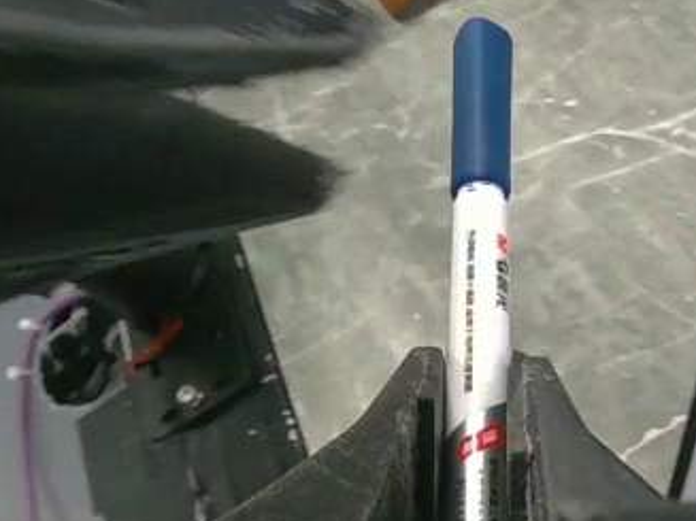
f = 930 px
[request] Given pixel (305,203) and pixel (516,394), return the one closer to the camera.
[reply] pixel (516,394)
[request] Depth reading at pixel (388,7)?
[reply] approx. 59.6 cm
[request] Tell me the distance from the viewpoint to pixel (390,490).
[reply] approx. 9.1 cm
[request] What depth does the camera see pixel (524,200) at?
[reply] approx. 48.8 cm
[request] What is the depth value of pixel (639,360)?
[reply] approx. 41.1 cm
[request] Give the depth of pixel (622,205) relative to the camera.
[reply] approx. 45.5 cm
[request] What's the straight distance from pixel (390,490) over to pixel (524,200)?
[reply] approx. 41.1 cm
